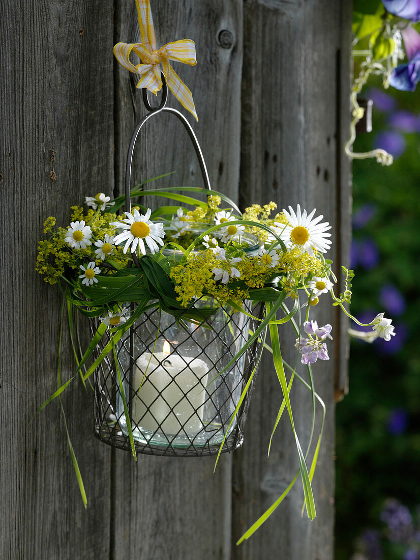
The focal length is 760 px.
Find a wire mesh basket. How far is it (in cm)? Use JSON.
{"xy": [177, 365], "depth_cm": 64.1}
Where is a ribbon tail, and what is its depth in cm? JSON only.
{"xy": [179, 88], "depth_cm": 67.6}
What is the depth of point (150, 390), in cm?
64.0
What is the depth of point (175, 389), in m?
0.634
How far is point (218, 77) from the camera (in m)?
0.865
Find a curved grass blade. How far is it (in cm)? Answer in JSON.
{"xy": [287, 399], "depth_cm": 61.1}
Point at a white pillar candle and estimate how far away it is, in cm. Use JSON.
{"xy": [169, 392], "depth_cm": 63.4}
